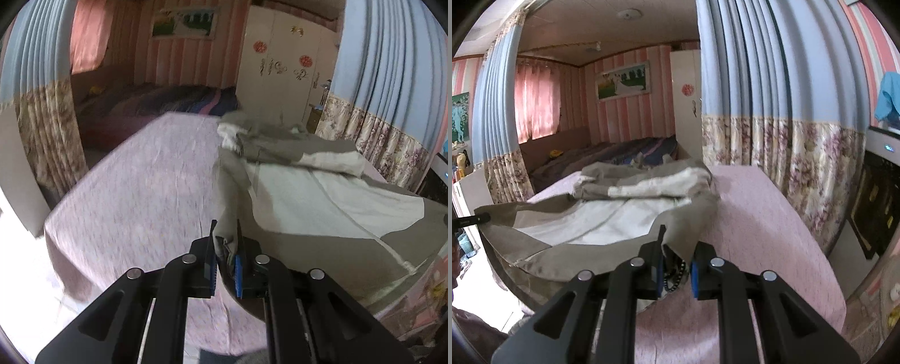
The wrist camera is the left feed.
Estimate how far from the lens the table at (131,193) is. 0.30 metres
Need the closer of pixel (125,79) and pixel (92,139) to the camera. pixel (92,139)
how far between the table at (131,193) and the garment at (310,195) 0.36 metres
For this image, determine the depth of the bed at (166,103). 1.61 metres
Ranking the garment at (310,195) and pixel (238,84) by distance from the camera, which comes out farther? pixel (238,84)
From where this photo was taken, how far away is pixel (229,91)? 2.72 metres
